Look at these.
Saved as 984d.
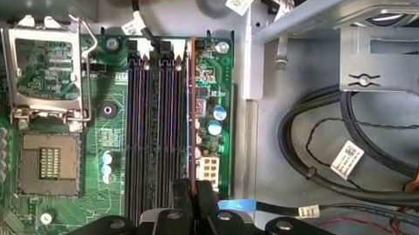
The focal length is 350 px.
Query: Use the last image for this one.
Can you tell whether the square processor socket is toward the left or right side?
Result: left
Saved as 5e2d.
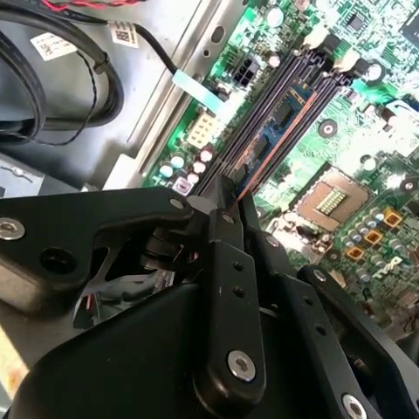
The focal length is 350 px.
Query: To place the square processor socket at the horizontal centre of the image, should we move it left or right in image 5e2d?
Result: left
